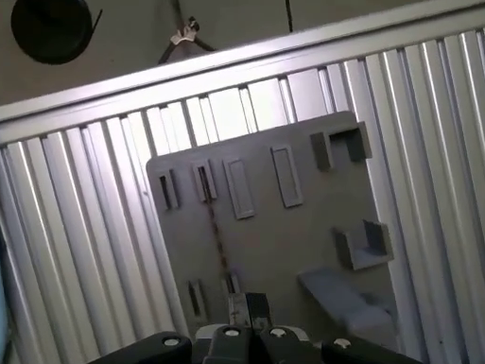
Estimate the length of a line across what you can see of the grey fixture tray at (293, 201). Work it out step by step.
Physical size ≈ 20.6 cm
Edge pixels: (171, 265), (376, 214)
Size in pixels = √((376 - 171)² + (265 - 214)²) = 211 px
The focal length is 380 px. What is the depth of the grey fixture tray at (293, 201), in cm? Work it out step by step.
Depth = focal length × physical size / size in pixels = 380 × 20.6 / 211 = 37.1 cm
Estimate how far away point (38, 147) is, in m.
0.36
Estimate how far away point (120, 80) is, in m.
0.35
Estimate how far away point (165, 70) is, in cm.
35.6
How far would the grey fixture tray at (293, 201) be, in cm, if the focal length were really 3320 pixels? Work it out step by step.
Depth = focal length × physical size / size in pixels = 3320 × 20.6 / 211 = 324.1 cm
